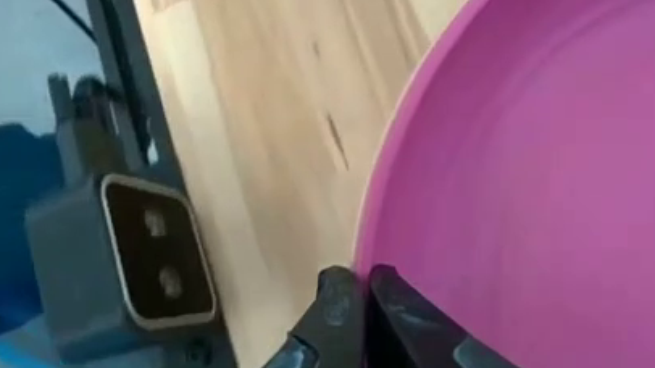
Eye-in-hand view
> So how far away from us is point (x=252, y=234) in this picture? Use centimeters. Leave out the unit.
17.9
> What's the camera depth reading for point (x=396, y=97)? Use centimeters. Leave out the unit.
17.8
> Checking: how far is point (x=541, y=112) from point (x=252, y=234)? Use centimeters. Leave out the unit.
10.0
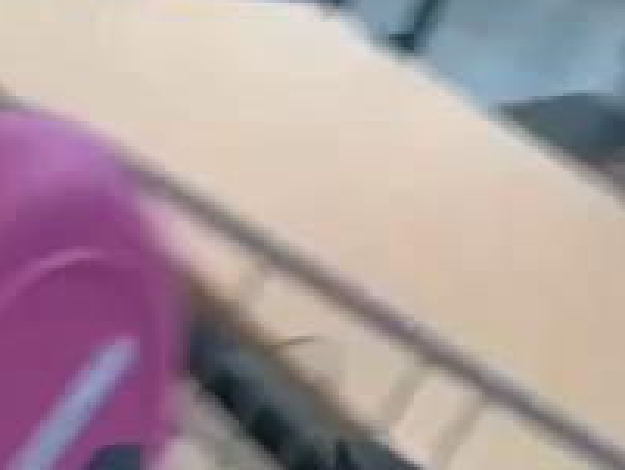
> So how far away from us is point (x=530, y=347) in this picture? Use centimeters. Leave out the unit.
79.7
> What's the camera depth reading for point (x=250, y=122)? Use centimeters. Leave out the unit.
95.4
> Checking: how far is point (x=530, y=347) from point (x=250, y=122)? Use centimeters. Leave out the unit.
33.1
